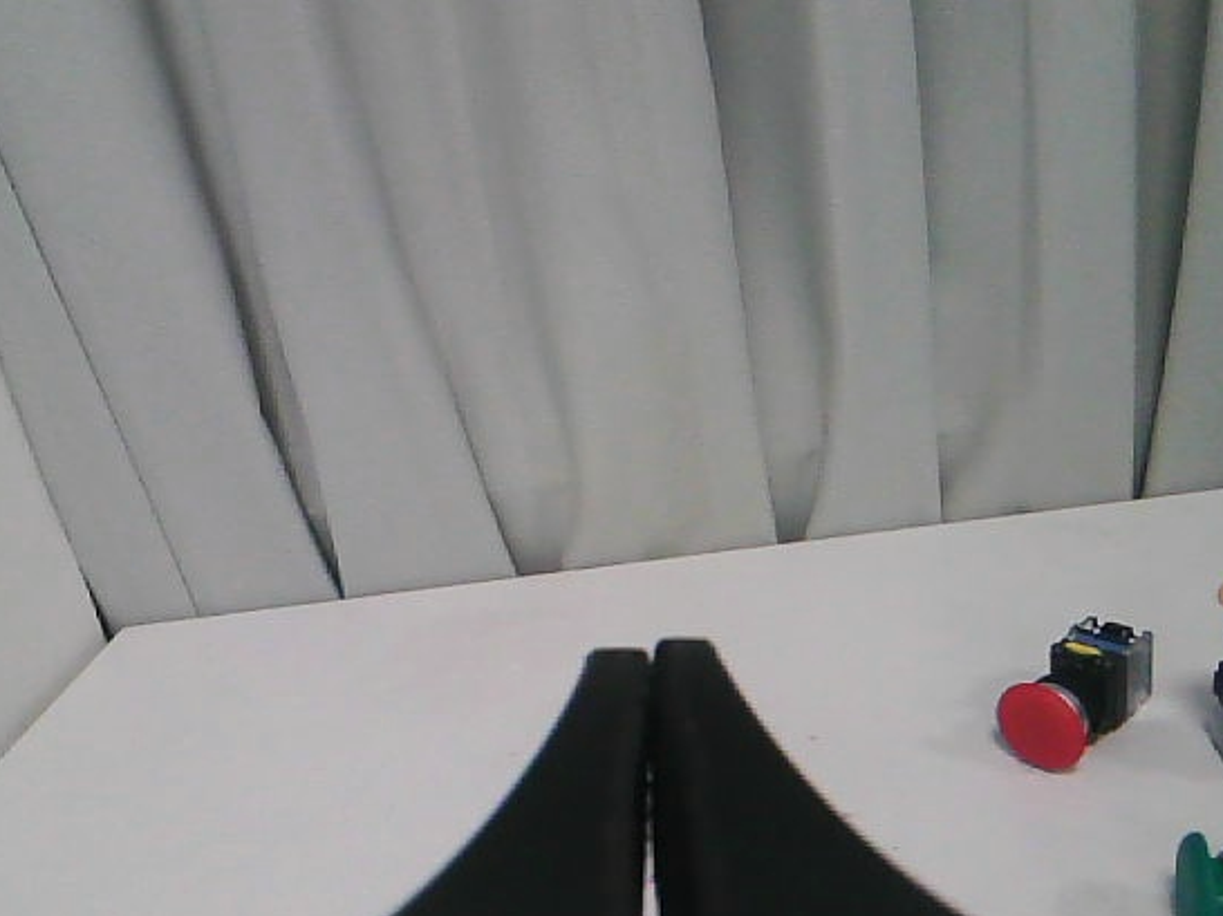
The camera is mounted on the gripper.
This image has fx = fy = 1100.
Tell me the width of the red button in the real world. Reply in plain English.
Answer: Width-wise, the red button comes in at 3.8 centimetres.
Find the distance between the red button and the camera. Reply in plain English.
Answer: The picture puts the red button at a depth of 46.9 centimetres.
